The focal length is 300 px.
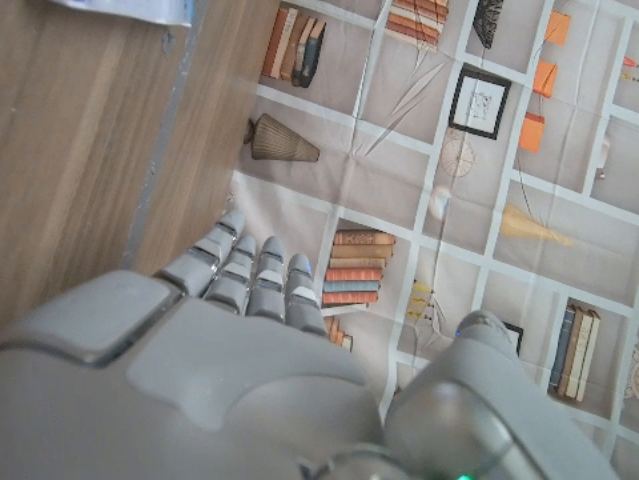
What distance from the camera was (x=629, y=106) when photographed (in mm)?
625

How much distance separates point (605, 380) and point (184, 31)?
2.726 ft

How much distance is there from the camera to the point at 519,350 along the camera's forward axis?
57.2 centimetres

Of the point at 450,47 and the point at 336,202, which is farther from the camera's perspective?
the point at 450,47

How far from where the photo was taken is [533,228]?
583mm

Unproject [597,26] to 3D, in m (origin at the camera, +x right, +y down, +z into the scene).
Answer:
(0.519, -0.372, 0.624)

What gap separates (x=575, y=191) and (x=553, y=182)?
0.047 metres

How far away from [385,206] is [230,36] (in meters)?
0.337

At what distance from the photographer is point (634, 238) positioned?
2.017 ft

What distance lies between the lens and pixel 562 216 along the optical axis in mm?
593

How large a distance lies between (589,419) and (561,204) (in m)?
0.372

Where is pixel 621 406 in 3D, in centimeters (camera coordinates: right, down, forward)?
(55.8, 28.7, 59.8)

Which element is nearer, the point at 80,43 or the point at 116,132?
the point at 80,43

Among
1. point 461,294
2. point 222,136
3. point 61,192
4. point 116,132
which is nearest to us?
point 61,192

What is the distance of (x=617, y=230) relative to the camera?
61.0 centimetres

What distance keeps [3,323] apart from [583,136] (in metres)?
0.824

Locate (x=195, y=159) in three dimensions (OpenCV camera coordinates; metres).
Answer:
(-0.133, -0.079, 0.305)

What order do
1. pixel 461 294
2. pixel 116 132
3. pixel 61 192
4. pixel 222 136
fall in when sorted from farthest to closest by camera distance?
pixel 461 294
pixel 222 136
pixel 116 132
pixel 61 192

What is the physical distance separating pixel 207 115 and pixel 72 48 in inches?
7.43

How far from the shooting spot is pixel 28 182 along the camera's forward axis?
11.6cm

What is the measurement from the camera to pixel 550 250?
1.926ft

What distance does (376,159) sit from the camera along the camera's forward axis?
0.540 meters

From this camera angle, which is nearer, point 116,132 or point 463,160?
point 116,132
